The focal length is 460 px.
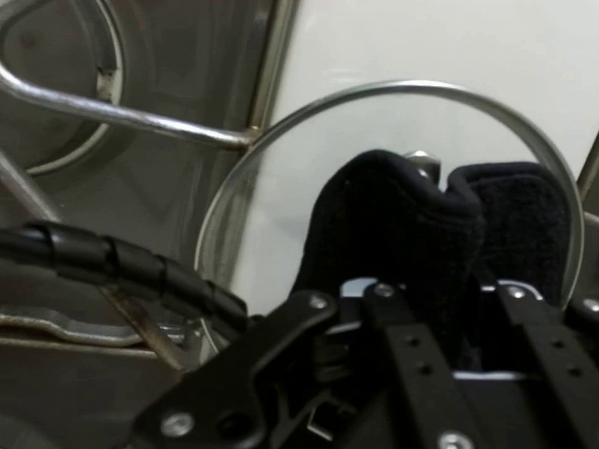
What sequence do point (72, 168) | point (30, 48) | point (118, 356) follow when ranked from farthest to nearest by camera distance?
1. point (118, 356)
2. point (72, 168)
3. point (30, 48)

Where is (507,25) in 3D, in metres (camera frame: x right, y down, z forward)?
(0.096, -0.092, 0.204)

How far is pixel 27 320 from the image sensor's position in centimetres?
21.3

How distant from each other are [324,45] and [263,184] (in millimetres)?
66

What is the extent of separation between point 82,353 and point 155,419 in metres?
0.184

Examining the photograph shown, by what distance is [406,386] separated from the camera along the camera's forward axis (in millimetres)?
81

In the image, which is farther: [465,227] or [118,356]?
[118,356]

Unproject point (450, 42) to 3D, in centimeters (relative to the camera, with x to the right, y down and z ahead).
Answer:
(6.8, -8.2, 20.3)

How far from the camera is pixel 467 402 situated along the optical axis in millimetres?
76

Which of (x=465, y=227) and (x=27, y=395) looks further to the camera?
(x=27, y=395)

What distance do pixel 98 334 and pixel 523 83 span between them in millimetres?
235

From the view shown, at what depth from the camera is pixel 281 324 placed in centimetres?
11.1

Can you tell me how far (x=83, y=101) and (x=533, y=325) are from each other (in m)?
0.150

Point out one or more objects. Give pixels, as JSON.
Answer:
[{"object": "folded black pot holder", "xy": [408, 237]}, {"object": "glass lid", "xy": [302, 168]}]

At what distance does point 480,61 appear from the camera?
20.7cm

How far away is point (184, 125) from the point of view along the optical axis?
163mm

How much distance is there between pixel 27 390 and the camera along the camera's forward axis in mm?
248

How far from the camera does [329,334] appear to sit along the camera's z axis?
0.383 feet
